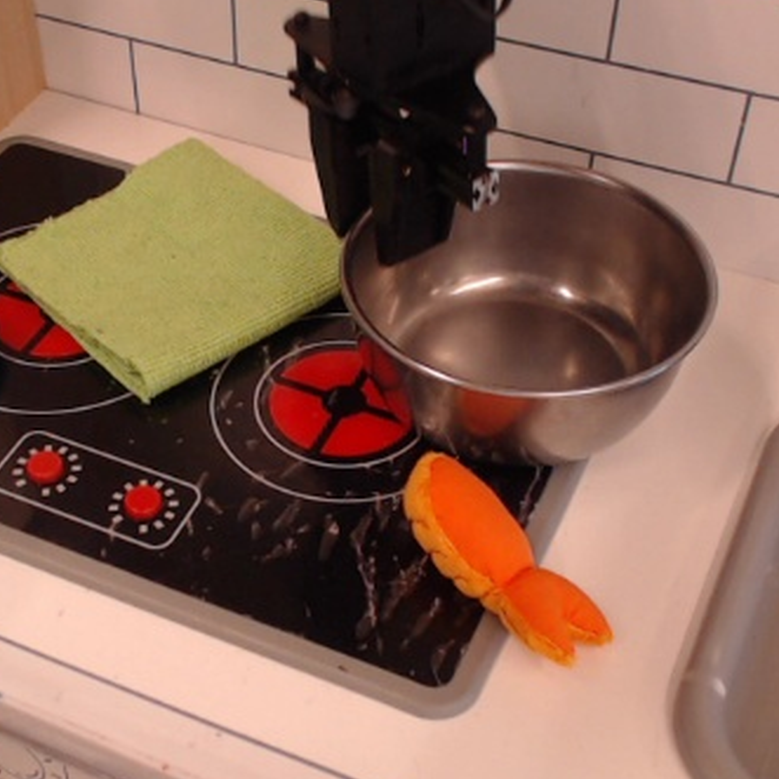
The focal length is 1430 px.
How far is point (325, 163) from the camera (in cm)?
48.4
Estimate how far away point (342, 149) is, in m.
0.480
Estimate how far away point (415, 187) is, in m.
0.453
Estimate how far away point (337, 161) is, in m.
0.481
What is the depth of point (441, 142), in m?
0.448
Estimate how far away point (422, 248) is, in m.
0.483
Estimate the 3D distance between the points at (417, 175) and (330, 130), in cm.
3.9
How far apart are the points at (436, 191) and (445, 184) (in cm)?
2.9
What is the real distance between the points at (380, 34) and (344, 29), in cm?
1.8
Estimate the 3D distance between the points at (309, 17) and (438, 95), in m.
0.072
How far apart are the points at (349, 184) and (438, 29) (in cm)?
6.8
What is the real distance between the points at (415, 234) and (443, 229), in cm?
1.1
